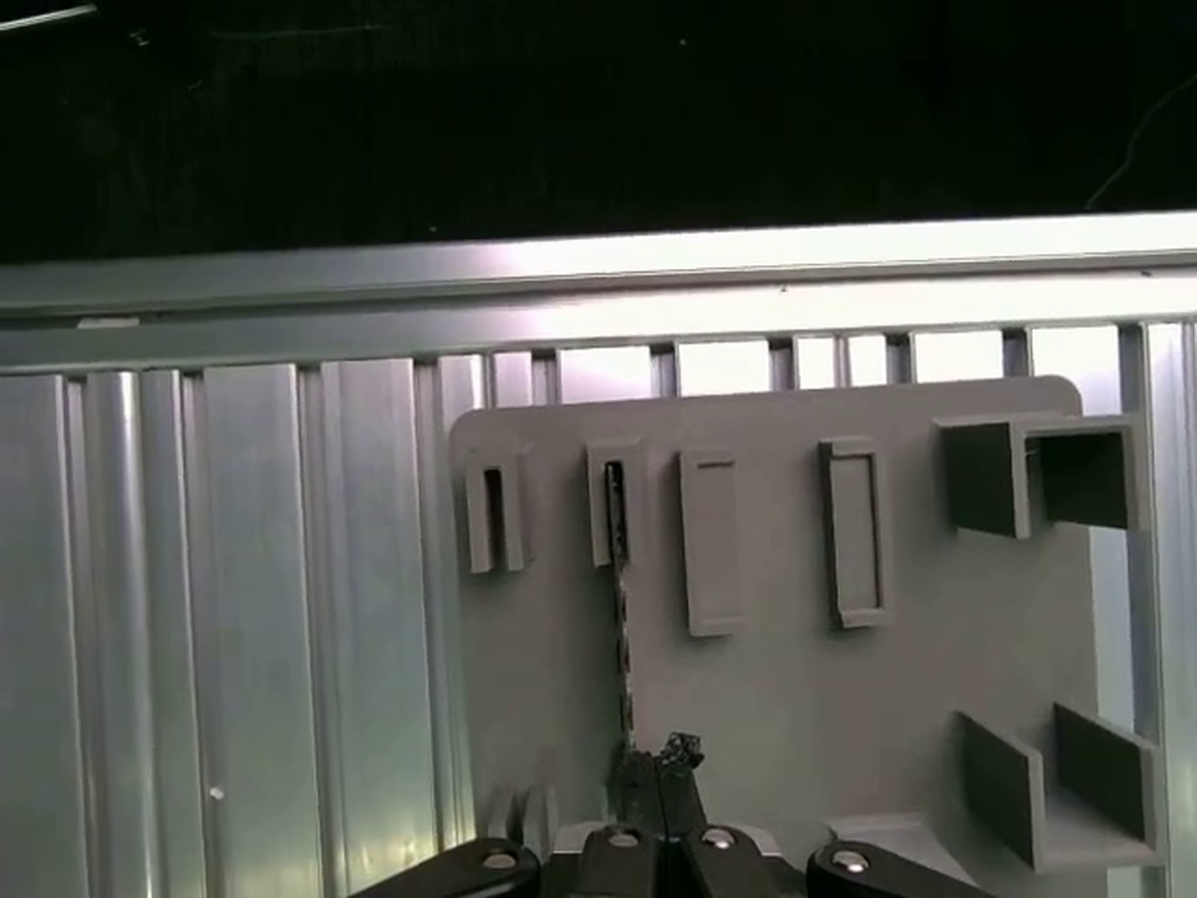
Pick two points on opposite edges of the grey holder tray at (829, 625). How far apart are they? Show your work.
Actual size: about 20.8 cm
Opposite edges: (466, 671), (1093, 635)
Size in pixels = sqrt((1093 - 466)^2 + (671 - 635)^2) = 628 px
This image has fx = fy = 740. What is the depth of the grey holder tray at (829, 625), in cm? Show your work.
Distance = focal length * actual size / size in pixels = 740 * 20.8 / 628 = 24.5 cm
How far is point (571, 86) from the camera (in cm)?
93.9
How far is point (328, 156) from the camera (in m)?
0.93
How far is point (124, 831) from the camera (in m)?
0.25
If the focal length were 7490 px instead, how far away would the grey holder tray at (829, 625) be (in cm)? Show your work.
Distance = focal length * actual size / size in pixels = 7490 * 20.8 / 628 = 248.1 cm
